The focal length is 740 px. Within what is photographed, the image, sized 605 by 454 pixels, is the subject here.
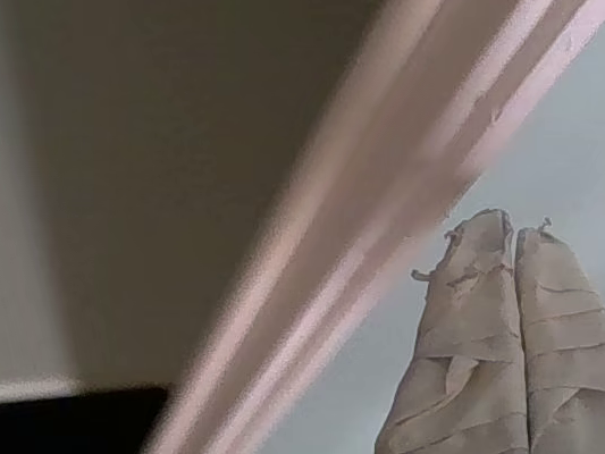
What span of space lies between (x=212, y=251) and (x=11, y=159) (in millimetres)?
131

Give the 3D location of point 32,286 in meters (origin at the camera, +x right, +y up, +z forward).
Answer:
(-0.148, -0.034, 0.442)

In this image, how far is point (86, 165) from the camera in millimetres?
511

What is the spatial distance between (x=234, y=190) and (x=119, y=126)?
88mm

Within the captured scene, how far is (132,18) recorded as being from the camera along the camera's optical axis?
61.9 cm

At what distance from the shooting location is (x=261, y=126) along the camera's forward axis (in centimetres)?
59.3

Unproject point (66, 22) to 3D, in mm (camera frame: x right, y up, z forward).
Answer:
(-169, 150, 591)

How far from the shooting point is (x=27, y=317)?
0.429 meters

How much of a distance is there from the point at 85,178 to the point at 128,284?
8.4 centimetres

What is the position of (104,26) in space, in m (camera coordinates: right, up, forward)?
(-0.145, 0.151, 0.603)

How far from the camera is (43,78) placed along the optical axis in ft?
1.791

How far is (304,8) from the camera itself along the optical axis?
71.8cm

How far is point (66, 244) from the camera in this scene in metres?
0.467

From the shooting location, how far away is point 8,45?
554 mm

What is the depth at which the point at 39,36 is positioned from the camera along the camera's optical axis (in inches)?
22.42
